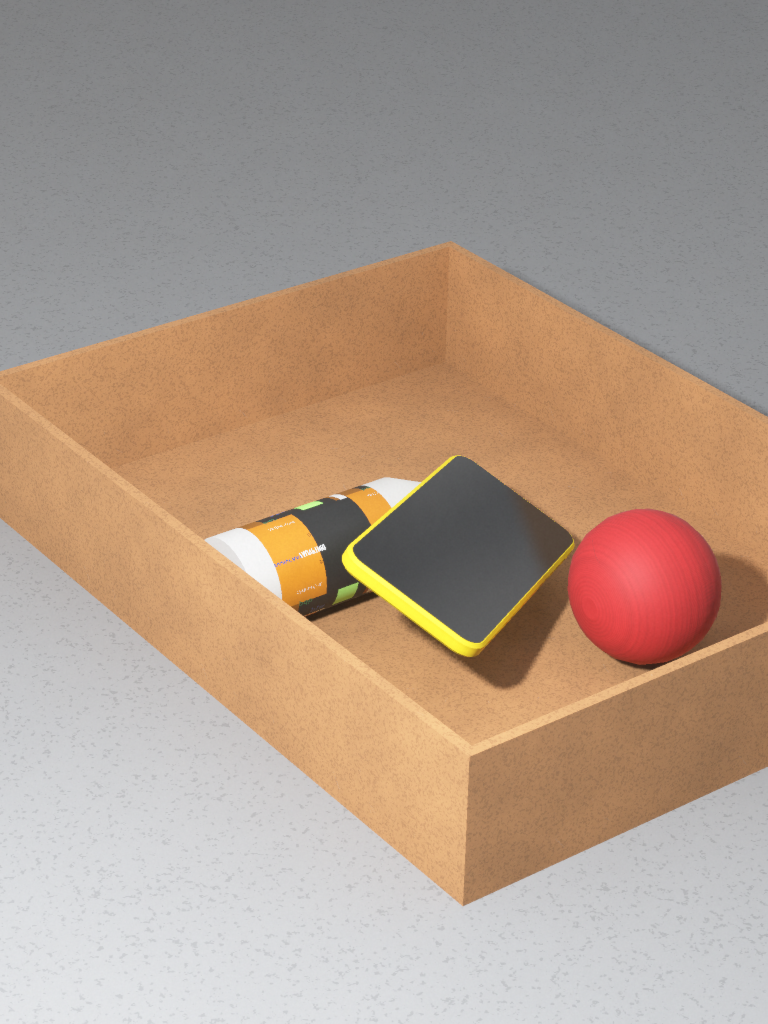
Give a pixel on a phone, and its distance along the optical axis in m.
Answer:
[459,555], 1.211 m

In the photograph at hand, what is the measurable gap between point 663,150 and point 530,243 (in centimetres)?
18.8

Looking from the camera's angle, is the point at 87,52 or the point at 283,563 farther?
the point at 87,52

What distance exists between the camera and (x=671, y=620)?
1.189 meters

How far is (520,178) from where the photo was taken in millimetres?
1745

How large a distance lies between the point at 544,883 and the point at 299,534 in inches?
9.03

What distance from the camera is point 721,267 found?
162.7 cm

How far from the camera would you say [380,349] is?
1.465 m

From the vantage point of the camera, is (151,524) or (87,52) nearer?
(151,524)

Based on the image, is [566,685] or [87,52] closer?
[566,685]

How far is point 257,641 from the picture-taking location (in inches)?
45.43

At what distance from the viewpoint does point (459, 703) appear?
47.17 inches

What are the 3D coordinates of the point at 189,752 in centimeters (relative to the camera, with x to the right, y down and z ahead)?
(-8.7, 10.7, 116.6)

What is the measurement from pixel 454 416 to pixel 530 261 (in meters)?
0.221

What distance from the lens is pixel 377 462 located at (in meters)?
1.395

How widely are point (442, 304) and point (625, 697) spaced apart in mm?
447

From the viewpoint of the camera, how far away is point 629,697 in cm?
108.4

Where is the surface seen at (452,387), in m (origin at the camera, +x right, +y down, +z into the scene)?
(0.039, -0.070, 1.472)
